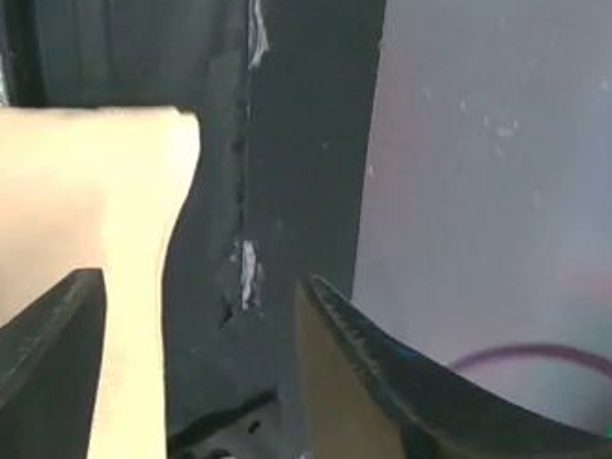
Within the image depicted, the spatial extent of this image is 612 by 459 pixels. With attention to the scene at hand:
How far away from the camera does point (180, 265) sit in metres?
0.23

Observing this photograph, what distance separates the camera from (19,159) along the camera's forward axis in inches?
6.62

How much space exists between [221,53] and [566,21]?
0.613 feet

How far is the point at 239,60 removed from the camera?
208 mm

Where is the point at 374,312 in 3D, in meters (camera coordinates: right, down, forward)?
(0.028, 0.035, 0.322)

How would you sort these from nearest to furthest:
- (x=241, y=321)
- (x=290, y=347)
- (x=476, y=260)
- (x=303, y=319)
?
(x=303, y=319) < (x=241, y=321) < (x=290, y=347) < (x=476, y=260)

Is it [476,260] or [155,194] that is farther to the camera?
[476,260]

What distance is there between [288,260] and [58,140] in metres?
0.11

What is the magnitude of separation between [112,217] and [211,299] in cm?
6.2

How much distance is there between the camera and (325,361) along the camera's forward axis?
0.11 meters

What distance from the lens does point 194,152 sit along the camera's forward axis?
8.07 inches

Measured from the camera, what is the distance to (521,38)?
0.31 meters

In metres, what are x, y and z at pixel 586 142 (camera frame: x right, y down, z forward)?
(0.142, -0.045, 0.393)

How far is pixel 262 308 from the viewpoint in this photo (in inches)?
10.49

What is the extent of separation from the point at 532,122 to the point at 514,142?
0.044ft

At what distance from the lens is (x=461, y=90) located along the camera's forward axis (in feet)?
0.96

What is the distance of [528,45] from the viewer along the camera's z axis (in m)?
0.31

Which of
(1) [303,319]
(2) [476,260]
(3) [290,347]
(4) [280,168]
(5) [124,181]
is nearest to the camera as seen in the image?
(1) [303,319]

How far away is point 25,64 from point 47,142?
2.0cm

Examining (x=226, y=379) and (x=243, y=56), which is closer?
(x=243, y=56)

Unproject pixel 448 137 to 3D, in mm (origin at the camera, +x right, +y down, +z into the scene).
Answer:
(56, -37, 302)

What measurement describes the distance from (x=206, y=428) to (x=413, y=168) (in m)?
0.13

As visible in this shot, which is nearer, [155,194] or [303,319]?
[303,319]
